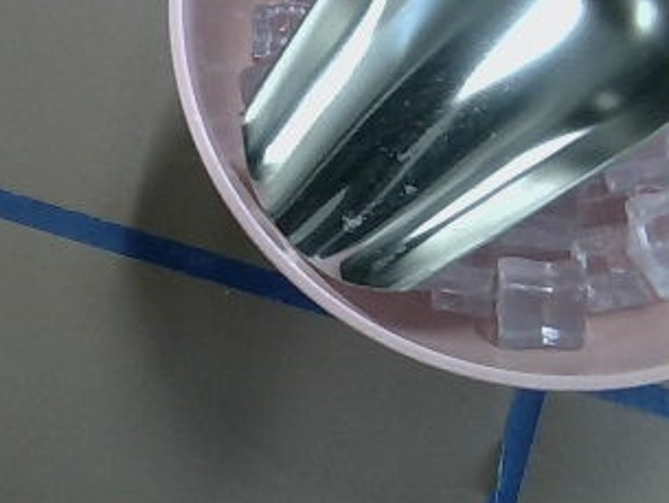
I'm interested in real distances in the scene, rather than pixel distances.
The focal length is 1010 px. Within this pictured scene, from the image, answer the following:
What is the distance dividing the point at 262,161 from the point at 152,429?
10.7cm

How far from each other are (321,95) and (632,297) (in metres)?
0.113

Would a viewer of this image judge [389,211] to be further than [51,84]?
No

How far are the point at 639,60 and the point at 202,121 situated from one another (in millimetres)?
119

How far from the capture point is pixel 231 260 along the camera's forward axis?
354 millimetres

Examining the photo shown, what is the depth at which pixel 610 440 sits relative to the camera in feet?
1.174

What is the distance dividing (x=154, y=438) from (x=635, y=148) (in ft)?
0.584

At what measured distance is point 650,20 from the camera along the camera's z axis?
0.935ft

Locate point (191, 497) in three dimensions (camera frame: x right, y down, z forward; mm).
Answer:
(-48, 84, 341)

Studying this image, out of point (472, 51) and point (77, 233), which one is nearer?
point (472, 51)

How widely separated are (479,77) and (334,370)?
0.114 metres

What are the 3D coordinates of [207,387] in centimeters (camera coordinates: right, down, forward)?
(-4.4, 4.7, 34.7)

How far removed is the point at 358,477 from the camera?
0.347m

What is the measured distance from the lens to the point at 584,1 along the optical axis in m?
0.288

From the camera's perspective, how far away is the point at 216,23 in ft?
0.992

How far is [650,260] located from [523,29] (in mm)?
81

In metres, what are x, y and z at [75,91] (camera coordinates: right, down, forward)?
(-0.093, -0.058, 0.357)

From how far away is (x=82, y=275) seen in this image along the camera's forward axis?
348 mm

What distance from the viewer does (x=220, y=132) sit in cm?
28.5

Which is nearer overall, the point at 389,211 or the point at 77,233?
the point at 389,211

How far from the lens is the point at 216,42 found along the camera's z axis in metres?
0.301
